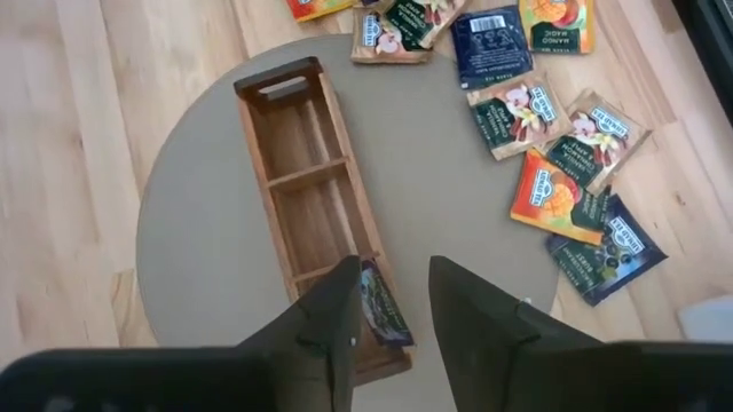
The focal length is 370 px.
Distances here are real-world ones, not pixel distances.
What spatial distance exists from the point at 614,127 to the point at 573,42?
8.5 centimetres

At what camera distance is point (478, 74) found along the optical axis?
1.091 ft

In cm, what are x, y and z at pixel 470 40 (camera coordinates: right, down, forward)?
(9.7, -15.3, 33.7)

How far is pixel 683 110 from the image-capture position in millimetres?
317

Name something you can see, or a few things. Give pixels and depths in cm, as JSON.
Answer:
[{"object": "dark packet", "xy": [377, 302], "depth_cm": 26.7}, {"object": "tray", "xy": [309, 172], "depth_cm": 28.8}]

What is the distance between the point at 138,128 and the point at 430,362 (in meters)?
0.348

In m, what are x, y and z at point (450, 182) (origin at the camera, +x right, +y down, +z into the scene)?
(0.077, -0.022, 0.326)

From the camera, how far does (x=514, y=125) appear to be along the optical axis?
1.053 feet

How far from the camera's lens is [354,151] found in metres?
0.338

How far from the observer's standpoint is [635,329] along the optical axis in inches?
11.68

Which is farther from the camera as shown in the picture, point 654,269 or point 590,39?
point 590,39

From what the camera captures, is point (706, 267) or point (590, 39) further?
point (590, 39)

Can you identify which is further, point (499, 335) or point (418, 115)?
point (418, 115)

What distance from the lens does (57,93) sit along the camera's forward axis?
1.226 ft

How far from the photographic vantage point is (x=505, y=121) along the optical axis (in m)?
0.322

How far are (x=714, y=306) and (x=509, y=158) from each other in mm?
187

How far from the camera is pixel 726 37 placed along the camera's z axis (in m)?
0.312

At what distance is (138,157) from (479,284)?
0.371 m
